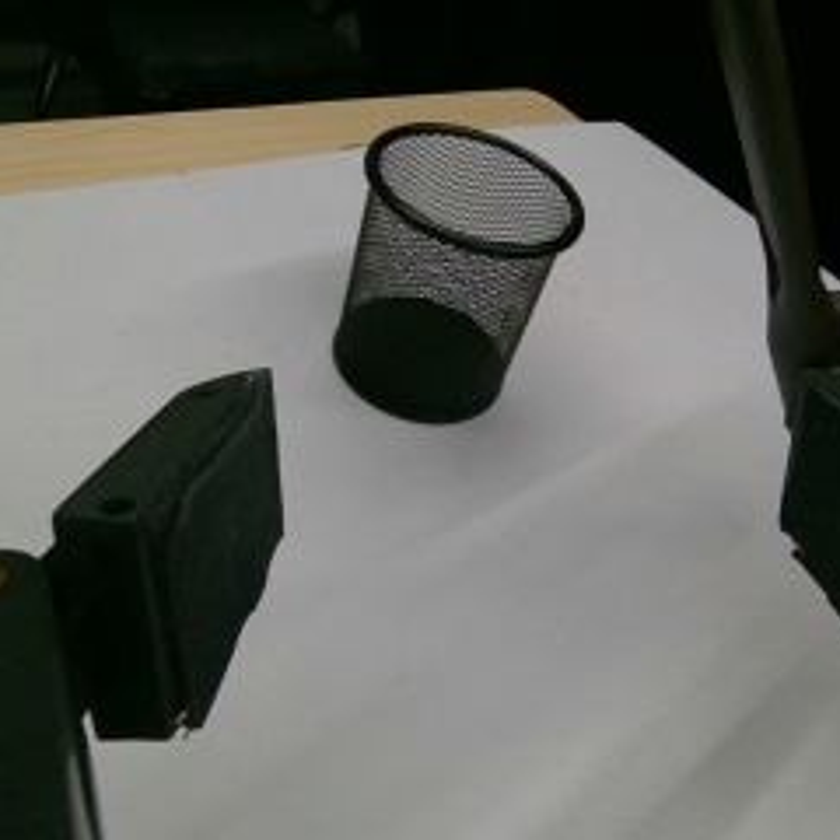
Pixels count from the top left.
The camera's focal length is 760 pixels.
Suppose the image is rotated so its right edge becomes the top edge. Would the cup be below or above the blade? below
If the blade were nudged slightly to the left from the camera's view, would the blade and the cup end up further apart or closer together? closer together
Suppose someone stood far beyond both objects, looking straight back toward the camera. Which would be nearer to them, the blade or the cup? the cup
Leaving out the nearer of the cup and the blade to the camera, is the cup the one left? yes
